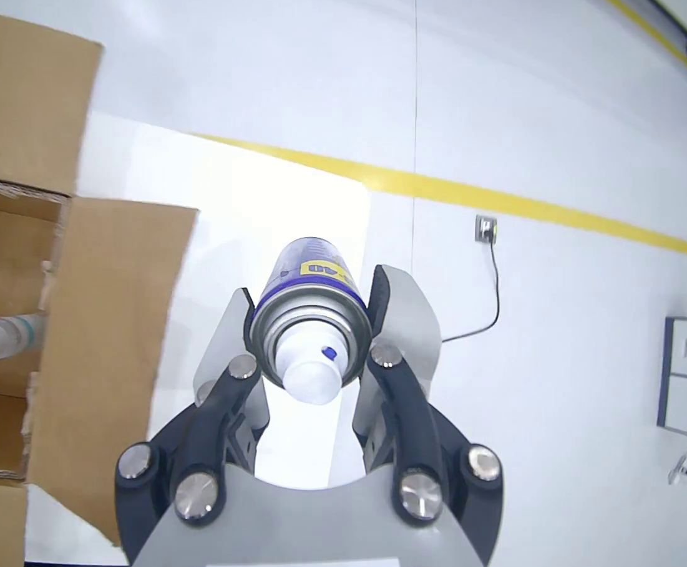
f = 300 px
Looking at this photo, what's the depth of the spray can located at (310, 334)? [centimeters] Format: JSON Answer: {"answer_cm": 9.8}
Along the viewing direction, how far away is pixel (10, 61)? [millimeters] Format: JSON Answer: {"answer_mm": 179}
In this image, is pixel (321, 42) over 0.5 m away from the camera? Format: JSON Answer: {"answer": true}
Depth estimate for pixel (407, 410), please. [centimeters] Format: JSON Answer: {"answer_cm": 7.9}
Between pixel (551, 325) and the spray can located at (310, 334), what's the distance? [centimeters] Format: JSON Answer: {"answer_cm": 173.7}
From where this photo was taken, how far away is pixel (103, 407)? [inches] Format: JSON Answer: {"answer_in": 7.9}
